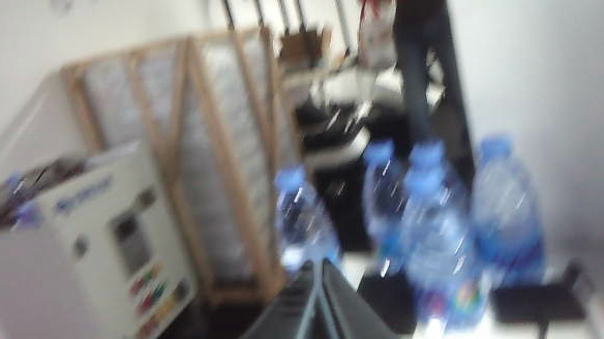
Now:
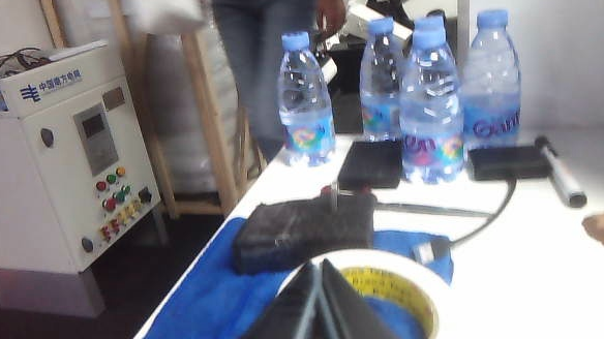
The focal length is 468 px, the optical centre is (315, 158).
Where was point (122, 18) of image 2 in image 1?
[152, 121]
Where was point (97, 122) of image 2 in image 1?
[131, 224]
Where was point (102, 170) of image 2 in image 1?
[138, 270]
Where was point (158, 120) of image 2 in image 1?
[191, 212]
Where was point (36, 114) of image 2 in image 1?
[70, 226]
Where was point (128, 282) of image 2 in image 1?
out of view
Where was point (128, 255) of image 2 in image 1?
out of view
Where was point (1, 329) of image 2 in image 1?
out of view
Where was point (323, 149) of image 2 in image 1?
hidden
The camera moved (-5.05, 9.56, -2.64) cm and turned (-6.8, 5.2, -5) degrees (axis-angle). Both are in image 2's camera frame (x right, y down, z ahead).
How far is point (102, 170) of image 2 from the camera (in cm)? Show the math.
Same point in image 1: (138, 270)
Lens distortion: small
Corrected for the turn = (138, 270) rotated by (6.8, -5.2, 5) degrees = (85, 198)
Disparity in y = 198 - 170 = 28 px
Pixels from centre = 198 - 158 = 40 px
Depth = (focal length * move down - pixels from centre * move ahead) / disparity = (468 * 9.56 - 40 * (-2.64)) / 28 = (4474.08 - (-105.6)) / 28 = 4579.68 / 28 = 163.6 cm
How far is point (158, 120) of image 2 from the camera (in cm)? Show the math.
Same point in image 1: (191, 212)
Lens distortion: small
Corrected for the turn = (191, 212) rotated by (6.8, -5.2, 5) degrees = (143, 144)
Disparity in y = 144 - 120 = 24 px
Pixels from centre = 144 - 158 = -14 px
Depth = (focal length * move down - pixels from centre * move ahead) / disparity = (468 * 9.56 - (-14) * (-2.64)) / 24 = (4474.08 - 36.96) / 24 = 4437.12 / 24 = 184.9 cm
